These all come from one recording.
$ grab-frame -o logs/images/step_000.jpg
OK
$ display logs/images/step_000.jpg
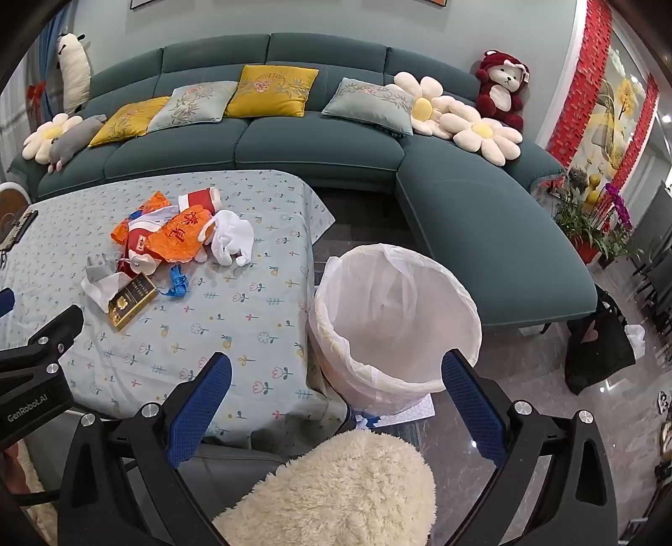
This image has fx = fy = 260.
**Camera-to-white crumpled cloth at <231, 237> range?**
The white crumpled cloth at <231, 237> sits about 38.1 centimetres away.

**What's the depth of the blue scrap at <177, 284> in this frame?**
It's 32.9 centimetres away.

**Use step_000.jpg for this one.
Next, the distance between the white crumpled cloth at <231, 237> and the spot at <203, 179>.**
Somewhere around 30.0 centimetres.

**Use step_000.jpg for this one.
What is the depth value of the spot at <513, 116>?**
Approximately 121.6 centimetres.

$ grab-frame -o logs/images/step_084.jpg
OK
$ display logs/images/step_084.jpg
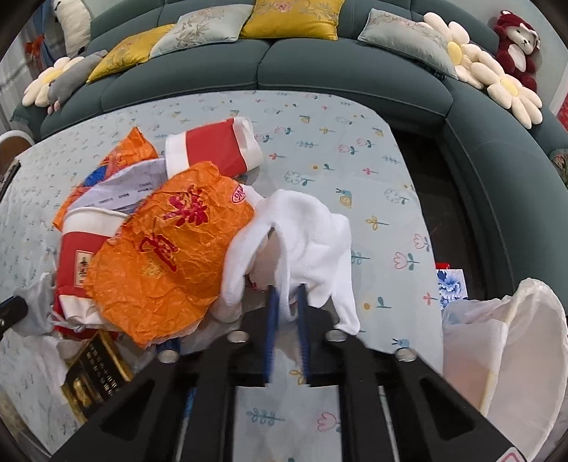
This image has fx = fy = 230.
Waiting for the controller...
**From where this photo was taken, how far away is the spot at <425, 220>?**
Around 71.4 centimetres.

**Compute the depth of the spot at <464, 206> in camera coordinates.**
Estimated at 57.8 centimetres.

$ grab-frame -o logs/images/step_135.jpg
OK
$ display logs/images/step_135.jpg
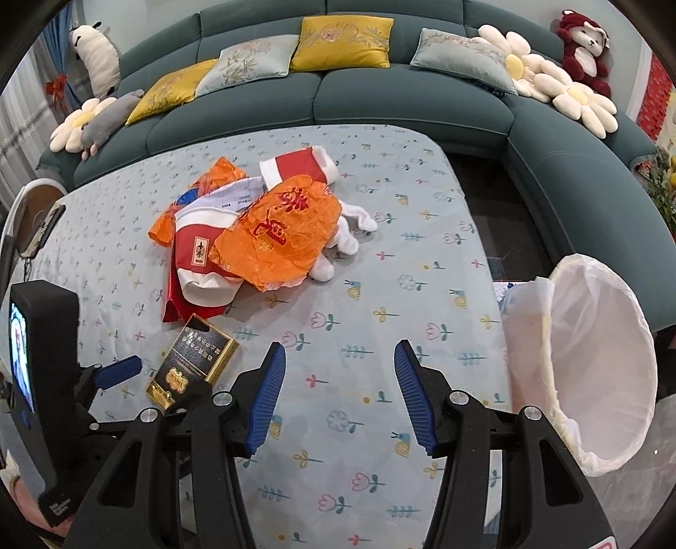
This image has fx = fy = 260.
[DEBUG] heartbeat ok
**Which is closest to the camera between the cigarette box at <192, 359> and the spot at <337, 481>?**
The spot at <337, 481>, it seems.

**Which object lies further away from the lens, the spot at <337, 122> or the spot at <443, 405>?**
The spot at <337, 122> is the more distant one.

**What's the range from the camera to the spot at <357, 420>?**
Roughly 17.5 centimetres from the viewpoint.

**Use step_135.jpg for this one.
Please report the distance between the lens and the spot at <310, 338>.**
I'd say 21.1 centimetres.

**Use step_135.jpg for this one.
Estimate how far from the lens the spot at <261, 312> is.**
Depth: 22.5 centimetres.

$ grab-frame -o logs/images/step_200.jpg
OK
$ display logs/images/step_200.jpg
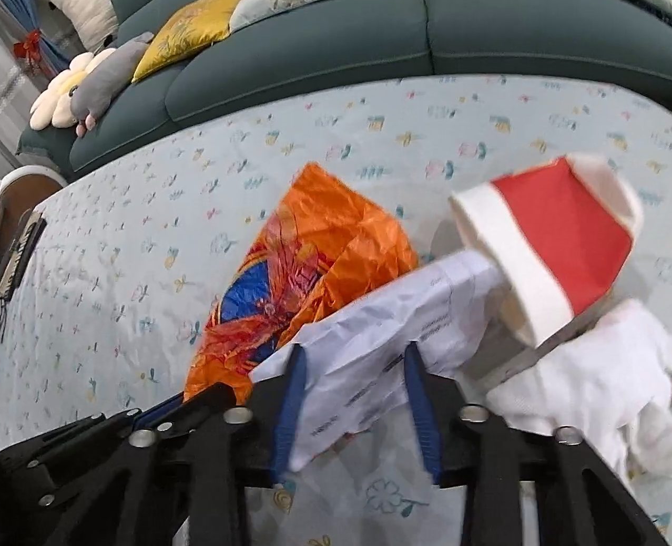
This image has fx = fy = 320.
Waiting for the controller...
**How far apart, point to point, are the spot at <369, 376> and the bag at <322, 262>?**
About 5.9 centimetres.

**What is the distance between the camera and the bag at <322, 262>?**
The camera is 15.4 centimetres from the bag at <322, 262>.

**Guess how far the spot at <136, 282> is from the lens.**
Approximately 24.0 centimetres.

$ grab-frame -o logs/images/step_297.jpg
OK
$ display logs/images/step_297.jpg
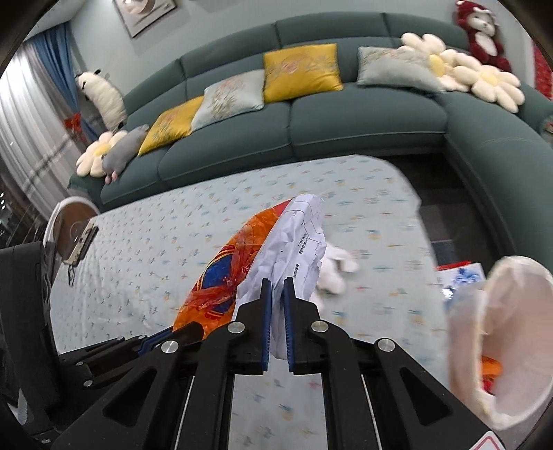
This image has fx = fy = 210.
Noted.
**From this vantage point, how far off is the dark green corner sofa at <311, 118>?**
About 75.6 centimetres from the camera.

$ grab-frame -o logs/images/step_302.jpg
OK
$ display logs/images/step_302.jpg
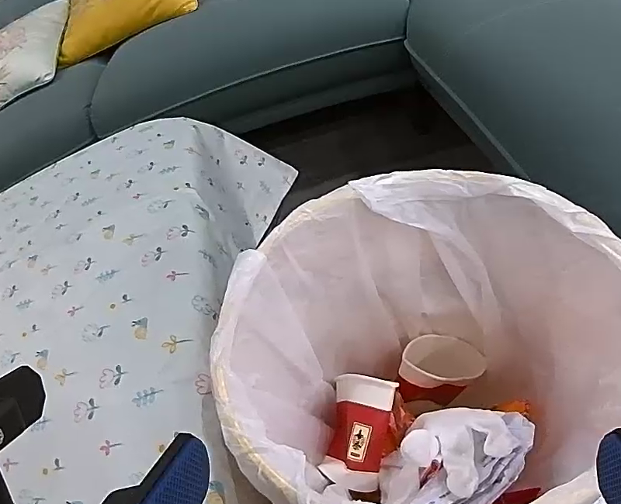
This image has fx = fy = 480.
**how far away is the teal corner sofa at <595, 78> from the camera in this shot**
It's 50.9 centimetres away.

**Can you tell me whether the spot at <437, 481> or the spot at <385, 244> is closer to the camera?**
The spot at <437, 481>, by the look of it.

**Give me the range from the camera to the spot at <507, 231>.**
31.2 centimetres.

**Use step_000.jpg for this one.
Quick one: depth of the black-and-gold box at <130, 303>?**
Roughly 29.5 centimetres from the viewpoint.

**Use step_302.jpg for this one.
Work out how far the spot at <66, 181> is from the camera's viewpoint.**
The camera is 52.2 centimetres from the spot at <66, 181>.

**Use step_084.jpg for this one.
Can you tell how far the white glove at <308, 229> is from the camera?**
It's roughly 12.5 centimetres from the lens.

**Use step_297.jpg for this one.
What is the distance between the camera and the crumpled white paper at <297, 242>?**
I'd estimate 14.5 centimetres.

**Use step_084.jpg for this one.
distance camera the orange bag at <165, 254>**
13.1 centimetres or so.

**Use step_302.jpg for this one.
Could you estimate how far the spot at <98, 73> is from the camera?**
The spot at <98, 73> sits about 100.5 centimetres away.

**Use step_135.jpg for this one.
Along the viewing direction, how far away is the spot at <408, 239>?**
It's 25.9 centimetres away.

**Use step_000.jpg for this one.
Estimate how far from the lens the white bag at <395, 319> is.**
Looks like 51.2 centimetres.

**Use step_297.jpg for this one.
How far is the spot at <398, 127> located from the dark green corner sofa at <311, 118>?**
roughly 35.1 centimetres

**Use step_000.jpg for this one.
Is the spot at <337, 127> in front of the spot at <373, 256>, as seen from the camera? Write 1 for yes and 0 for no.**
0

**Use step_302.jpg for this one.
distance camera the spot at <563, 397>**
The spot at <563, 397> sits about 31.5 centimetres away.

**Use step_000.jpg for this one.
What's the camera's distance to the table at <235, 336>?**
The depth is 31.2 centimetres.

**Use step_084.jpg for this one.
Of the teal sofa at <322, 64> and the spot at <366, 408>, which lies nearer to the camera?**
I'd say the spot at <366, 408>.

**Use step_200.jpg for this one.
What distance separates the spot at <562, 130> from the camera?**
Around 17.7 centimetres.

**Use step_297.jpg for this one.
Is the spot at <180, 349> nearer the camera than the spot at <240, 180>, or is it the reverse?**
That's the spot at <180, 349>.

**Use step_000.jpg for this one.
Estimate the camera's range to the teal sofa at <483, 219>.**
68.4 centimetres or so.

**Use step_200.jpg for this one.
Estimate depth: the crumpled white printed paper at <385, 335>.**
About 11.5 centimetres from the camera.

